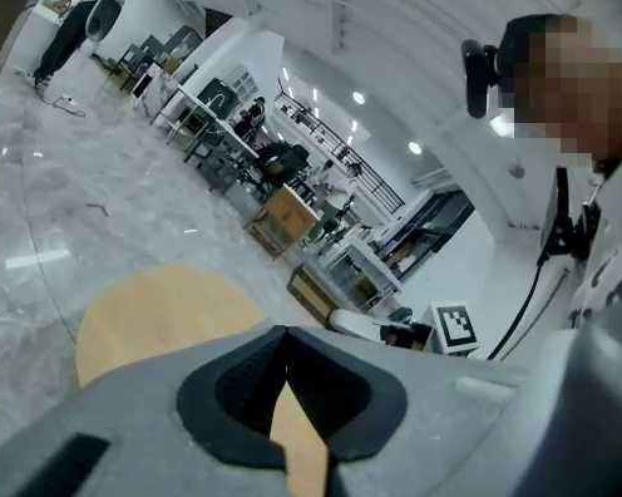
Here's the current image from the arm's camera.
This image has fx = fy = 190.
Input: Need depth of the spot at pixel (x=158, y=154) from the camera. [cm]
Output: It's 163.7 cm away.
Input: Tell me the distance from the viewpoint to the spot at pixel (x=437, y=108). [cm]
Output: Approximately 186.0 cm.
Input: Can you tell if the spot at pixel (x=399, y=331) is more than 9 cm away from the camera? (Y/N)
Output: Y
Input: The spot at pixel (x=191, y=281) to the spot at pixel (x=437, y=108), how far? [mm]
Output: About 3065 mm apart.
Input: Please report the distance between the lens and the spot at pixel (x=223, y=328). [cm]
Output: It's 40.9 cm away.
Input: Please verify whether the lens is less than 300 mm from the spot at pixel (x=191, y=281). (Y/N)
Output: N
